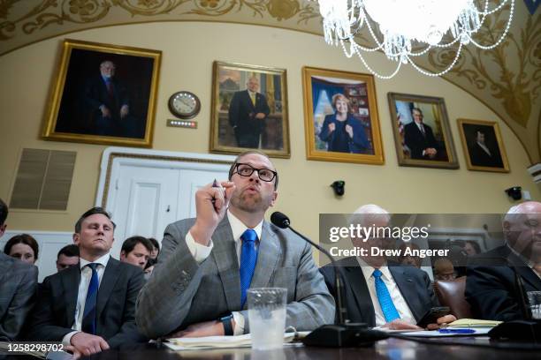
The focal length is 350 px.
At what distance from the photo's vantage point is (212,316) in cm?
130

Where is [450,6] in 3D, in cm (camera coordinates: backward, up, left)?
(-275, 138, -142)

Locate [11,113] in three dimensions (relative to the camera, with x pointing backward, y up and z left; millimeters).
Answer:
(-3934, 755, 2927)

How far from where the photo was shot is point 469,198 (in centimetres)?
478

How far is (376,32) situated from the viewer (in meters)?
5.12

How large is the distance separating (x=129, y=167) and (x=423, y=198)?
374 cm

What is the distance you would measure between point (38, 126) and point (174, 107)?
1.52m

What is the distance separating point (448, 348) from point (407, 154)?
14.3ft

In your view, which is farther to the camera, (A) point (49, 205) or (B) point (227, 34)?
(B) point (227, 34)

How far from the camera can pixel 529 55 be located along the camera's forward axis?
5.04m

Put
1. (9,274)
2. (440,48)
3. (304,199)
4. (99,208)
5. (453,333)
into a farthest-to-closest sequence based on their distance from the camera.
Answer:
1. (440,48)
2. (304,199)
3. (99,208)
4. (9,274)
5. (453,333)

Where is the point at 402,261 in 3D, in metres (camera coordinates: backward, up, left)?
(-2.98, -0.70, -1.13)

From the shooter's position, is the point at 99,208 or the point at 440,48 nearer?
the point at 99,208

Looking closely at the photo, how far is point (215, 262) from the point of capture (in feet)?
4.55

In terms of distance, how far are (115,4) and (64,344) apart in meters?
4.17

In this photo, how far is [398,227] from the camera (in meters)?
4.16

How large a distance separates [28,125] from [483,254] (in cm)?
455

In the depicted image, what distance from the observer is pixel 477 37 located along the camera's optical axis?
499 centimetres

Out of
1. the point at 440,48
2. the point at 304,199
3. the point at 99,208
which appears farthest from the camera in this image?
the point at 440,48

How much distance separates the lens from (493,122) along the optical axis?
5.44 meters

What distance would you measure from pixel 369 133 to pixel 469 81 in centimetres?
212

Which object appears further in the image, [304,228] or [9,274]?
[304,228]

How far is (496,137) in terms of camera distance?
17.4ft
